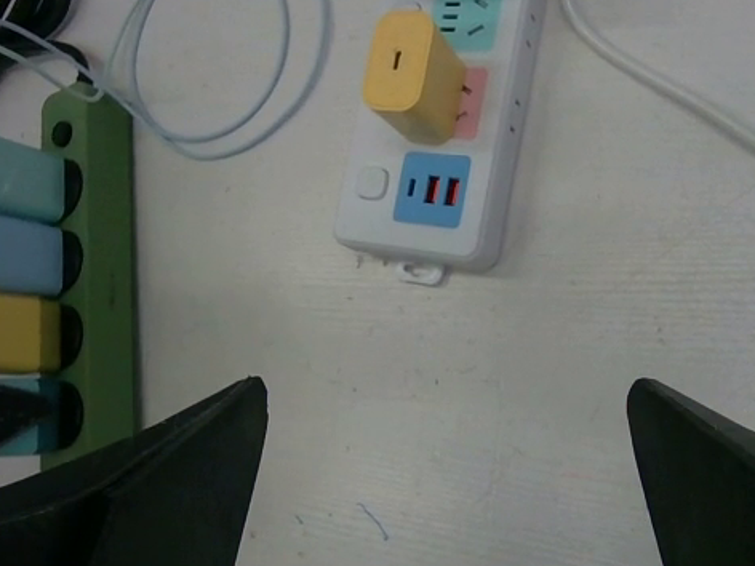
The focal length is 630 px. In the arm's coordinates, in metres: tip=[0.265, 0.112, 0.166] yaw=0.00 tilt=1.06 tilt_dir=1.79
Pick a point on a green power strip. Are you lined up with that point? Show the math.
Green power strip: at (90, 133)
Going straight down, the gripper lands at: (568, 401)
Error right in the image: about -0.269 m
Error up in the image: about 0.156 m
Image right, in the arm's axes = (cos(yaw), sin(yaw)) = (cos(0.00), sin(0.00)) = (1.000, 0.000)
Image up, in the arm's axes = (-sin(yaw), cos(yaw)) = (0.000, 1.000)
Move = error right * image right + error up * image up = -0.269 * (1.000, 0.000) + 0.156 * (0.000, 1.000) = (-0.269, 0.156) m
Target = tip + move = (0.265, 0.112) + (-0.269, 0.156) = (-0.004, 0.268) m
Length of the move = sqrt((-0.269)^2 + 0.156^2) = 0.311 m
Lined up (within 0.02 m)? 0.311 >= 0.02, so no
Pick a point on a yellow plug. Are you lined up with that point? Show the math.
Yellow plug: at (416, 72)
Going straight down, the gripper lands at: (568, 401)
Error right in the image: about -0.043 m
Error up in the image: about 0.130 m
Image right, in the arm's axes = (cos(yaw), sin(yaw)) = (cos(0.00), sin(0.00)) = (1.000, 0.000)
Image up, in the arm's axes = (-sin(yaw), cos(yaw)) = (0.000, 1.000)
Move = error right * image right + error up * image up = -0.043 * (1.000, 0.000) + 0.130 * (0.000, 1.000) = (-0.043, 0.130) m
Target = tip + move = (0.265, 0.112) + (-0.043, 0.130) = (0.222, 0.242) m
Length of the move = sqrt((-0.043)^2 + 0.130^2) = 0.137 m
Lined up (within 0.02 m)? 0.137 >= 0.02, so no
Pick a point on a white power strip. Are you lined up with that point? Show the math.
White power strip: at (437, 235)
Going straight down, the gripper lands at: (568, 401)
Error right in the image: about -0.052 m
Error up in the image: about 0.075 m
Image right, in the arm's axes = (cos(yaw), sin(yaw)) = (cos(0.00), sin(0.00)) = (1.000, 0.000)
Image up, in the arm's axes = (-sin(yaw), cos(yaw)) = (0.000, 1.000)
Move = error right * image right + error up * image up = -0.052 * (1.000, 0.000) + 0.075 * (0.000, 1.000) = (-0.052, 0.075) m
Target = tip + move = (0.265, 0.112) + (-0.052, 0.075) = (0.213, 0.187) m
Length of the move = sqrt((-0.052)^2 + 0.075^2) = 0.091 m
Lined up (within 0.02 m)? 0.091 >= 0.02, so no
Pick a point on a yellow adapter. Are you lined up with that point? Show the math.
Yellow adapter: at (3, 333)
Going straight down, the gripper lands at: (568, 401)
Error right in the image: about -0.271 m
Error up in the image: about 0.034 m
Image right, in the arm's axes = (cos(yaw), sin(yaw)) = (cos(0.00), sin(0.00)) = (1.000, 0.000)
Image up, in the arm's axes = (-sin(yaw), cos(yaw)) = (0.000, 1.000)
Move = error right * image right + error up * image up = -0.271 * (1.000, 0.000) + 0.034 * (0.000, 1.000) = (-0.271, 0.034) m
Target = tip + move = (0.265, 0.112) + (-0.271, 0.034) = (-0.006, 0.146) m
Length of the move = sqrt((-0.271)^2 + 0.034^2) = 0.273 m
Lined up (within 0.02 m)? 0.273 >= 0.02, so no
